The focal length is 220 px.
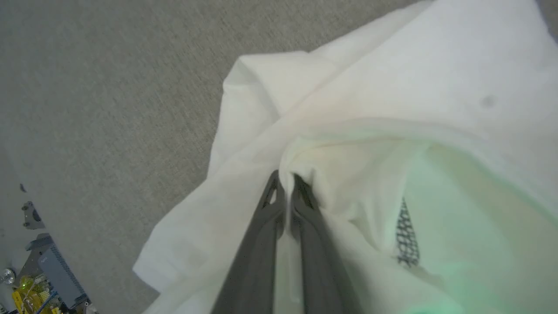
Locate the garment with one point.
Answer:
(436,65)

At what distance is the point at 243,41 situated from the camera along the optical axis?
0.10 m

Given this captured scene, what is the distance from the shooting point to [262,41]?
0.10 meters

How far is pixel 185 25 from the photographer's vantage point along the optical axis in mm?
107

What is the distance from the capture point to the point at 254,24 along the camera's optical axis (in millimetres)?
104

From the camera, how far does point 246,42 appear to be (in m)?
0.10

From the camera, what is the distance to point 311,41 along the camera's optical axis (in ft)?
0.34

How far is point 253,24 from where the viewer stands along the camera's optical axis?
104mm

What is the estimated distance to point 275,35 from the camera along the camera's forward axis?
0.340ft

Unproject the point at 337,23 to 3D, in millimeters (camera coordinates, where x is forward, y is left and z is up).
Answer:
(102, -28, 64)
